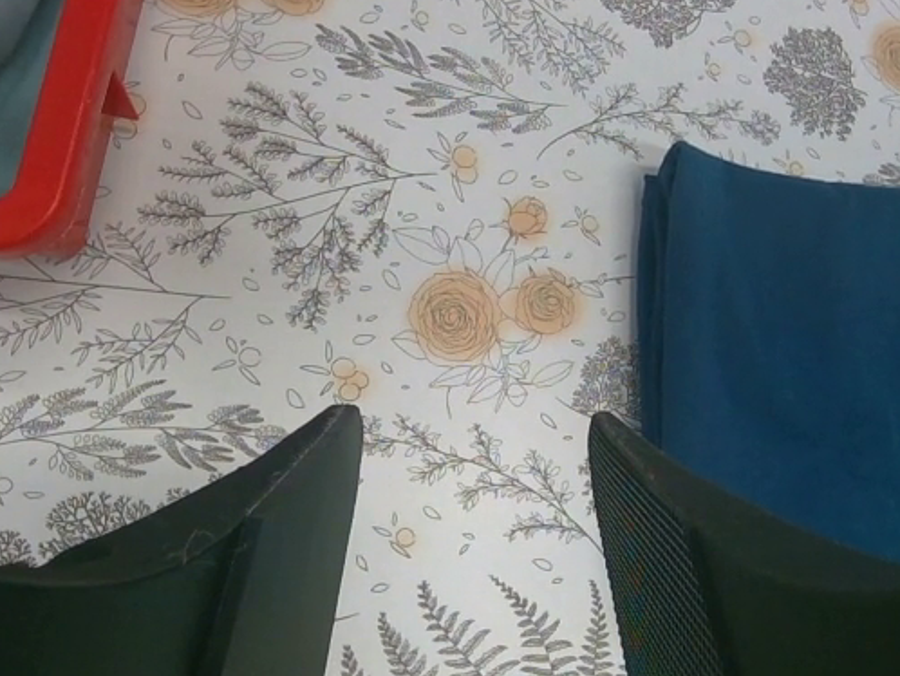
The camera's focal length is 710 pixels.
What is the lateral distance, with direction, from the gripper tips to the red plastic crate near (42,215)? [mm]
left by 120mm
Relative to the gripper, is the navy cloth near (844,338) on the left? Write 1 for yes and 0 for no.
0
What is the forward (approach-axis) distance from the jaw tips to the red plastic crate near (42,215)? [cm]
7.0cm
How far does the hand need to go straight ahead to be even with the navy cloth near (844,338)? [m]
0.130m
